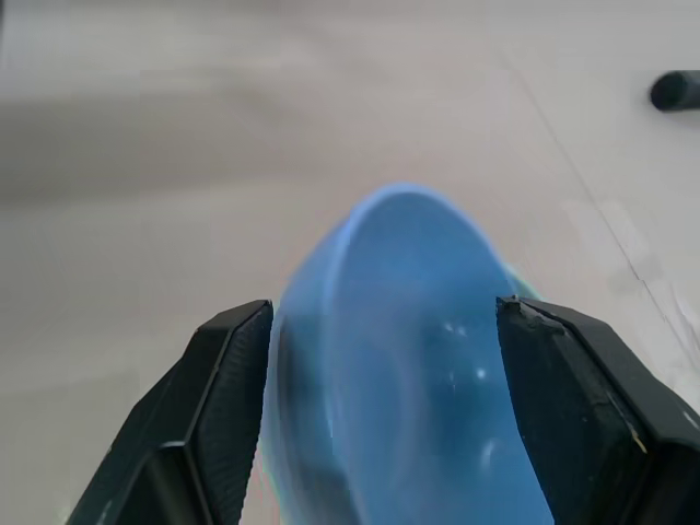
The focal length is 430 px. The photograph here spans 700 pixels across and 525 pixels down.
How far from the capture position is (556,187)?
0.333 metres

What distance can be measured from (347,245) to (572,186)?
0.286 metres

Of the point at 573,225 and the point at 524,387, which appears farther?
the point at 573,225

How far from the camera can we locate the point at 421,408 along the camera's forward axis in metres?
0.147

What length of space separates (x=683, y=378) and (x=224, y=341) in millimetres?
321

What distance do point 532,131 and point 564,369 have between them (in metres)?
0.337

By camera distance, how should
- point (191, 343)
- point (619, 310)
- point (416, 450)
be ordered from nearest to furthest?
point (191, 343)
point (416, 450)
point (619, 310)

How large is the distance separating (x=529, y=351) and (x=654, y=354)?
0.261m

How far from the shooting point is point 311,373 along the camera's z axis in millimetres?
87

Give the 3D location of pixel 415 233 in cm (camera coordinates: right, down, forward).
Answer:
(2.4, -1.0, 14.3)

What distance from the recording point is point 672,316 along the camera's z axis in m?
0.301

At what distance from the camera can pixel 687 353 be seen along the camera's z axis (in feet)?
0.945

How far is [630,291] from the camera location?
0.985ft

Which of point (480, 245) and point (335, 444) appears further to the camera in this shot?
point (480, 245)

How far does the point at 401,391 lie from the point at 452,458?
0.026 metres

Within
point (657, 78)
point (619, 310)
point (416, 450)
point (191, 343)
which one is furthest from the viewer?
point (657, 78)

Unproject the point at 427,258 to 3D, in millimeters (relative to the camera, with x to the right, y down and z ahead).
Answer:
(28, -1, 147)

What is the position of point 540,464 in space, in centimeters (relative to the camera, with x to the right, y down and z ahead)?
(3.6, 3.7, 7.8)

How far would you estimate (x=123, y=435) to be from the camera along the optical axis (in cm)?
6.0

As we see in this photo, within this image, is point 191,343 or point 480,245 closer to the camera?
point 191,343

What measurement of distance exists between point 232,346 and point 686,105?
0.511m

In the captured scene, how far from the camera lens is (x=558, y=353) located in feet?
0.238

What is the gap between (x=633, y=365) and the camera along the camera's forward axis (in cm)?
6.5
